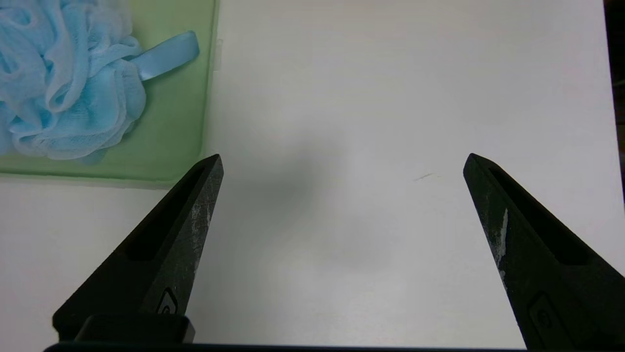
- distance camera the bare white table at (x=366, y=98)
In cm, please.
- 30.1 centimetres.
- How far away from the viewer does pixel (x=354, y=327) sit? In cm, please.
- 26.6 centimetres.
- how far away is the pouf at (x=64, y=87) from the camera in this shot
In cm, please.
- 19.0 centimetres.
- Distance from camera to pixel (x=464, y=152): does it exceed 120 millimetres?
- Yep.
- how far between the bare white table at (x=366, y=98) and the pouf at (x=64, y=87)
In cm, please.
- 23.1 centimetres.
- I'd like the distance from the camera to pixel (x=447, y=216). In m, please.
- 0.289 metres.
